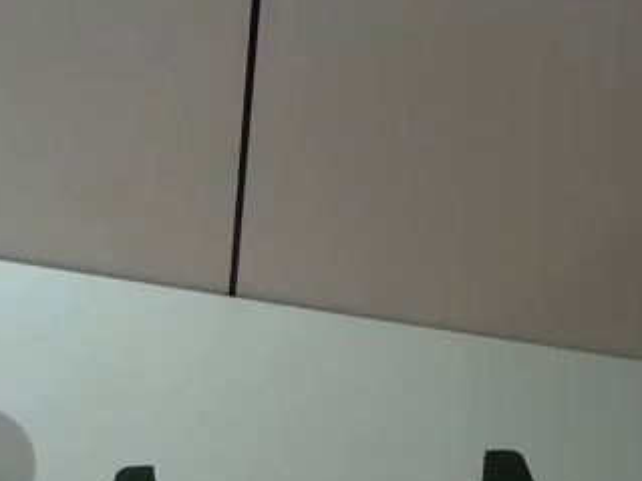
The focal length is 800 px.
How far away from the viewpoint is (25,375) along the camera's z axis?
41.3 centimetres

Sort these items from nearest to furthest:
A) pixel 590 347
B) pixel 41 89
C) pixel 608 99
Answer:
pixel 608 99 < pixel 41 89 < pixel 590 347

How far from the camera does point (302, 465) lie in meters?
0.387

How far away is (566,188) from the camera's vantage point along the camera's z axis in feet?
1.382

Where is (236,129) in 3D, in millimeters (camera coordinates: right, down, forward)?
(-45, -59, 423)

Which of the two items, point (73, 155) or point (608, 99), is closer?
point (608, 99)

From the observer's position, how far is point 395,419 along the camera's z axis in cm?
41.9

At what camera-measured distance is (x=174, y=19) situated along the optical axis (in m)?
0.391

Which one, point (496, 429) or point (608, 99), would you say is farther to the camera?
point (496, 429)

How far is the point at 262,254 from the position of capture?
467 millimetres

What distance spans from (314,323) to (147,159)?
137 mm

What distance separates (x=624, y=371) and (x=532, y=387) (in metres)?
0.064

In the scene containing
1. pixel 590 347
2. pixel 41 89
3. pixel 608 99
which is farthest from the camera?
pixel 590 347

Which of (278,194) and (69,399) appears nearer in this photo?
(69,399)

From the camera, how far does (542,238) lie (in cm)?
44.1

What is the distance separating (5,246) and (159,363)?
134 mm

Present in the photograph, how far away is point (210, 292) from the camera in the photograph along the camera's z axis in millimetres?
487

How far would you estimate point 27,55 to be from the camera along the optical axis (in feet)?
1.345

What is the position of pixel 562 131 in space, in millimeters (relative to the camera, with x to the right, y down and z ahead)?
(122, -55, 403)

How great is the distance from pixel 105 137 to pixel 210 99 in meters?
0.066

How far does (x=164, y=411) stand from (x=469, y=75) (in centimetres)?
22.9

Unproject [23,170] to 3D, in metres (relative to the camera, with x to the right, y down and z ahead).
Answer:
(-0.171, -0.040, 0.451)

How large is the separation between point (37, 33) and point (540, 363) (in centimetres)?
33.4
